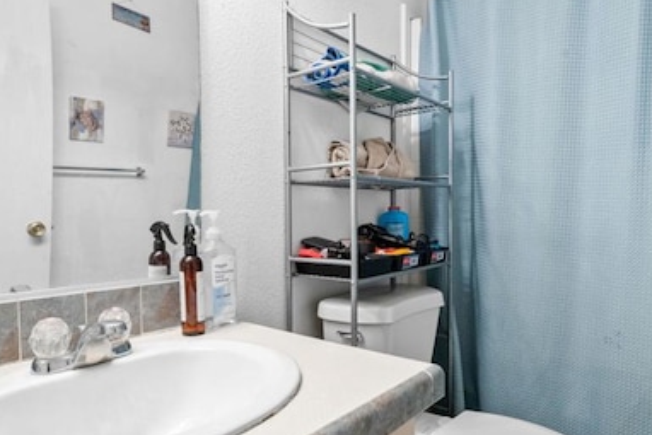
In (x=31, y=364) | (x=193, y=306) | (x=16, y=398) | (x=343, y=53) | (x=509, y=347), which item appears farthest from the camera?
(x=509, y=347)

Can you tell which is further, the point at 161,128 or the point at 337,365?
the point at 161,128

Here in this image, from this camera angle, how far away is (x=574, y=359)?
4.20ft

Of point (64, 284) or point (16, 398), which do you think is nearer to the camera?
point (16, 398)

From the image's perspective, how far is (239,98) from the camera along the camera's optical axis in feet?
3.25

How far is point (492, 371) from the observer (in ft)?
4.67

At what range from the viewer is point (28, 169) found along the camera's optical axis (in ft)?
2.21

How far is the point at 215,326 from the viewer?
85 cm

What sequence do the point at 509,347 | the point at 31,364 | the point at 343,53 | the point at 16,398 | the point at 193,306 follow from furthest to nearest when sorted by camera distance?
the point at 509,347, the point at 343,53, the point at 193,306, the point at 31,364, the point at 16,398

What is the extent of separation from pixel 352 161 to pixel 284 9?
0.41 metres

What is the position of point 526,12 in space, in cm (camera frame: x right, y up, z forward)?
(63, 64, 141)

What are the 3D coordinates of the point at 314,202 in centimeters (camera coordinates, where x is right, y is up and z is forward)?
(-3, 4, 119)

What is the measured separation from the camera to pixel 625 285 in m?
1.21

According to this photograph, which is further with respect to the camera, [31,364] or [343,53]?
[343,53]

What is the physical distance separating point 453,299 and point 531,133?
0.59m

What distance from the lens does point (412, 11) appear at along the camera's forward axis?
1.63 m

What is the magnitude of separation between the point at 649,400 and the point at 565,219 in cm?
53

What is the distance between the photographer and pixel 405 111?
4.99 feet

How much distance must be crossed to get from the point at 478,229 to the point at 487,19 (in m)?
0.69

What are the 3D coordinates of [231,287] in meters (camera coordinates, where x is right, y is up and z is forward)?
(-0.19, -0.14, 0.86)

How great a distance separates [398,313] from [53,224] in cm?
79

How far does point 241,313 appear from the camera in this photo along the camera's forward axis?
3.23ft

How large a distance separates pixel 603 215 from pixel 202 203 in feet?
3.61
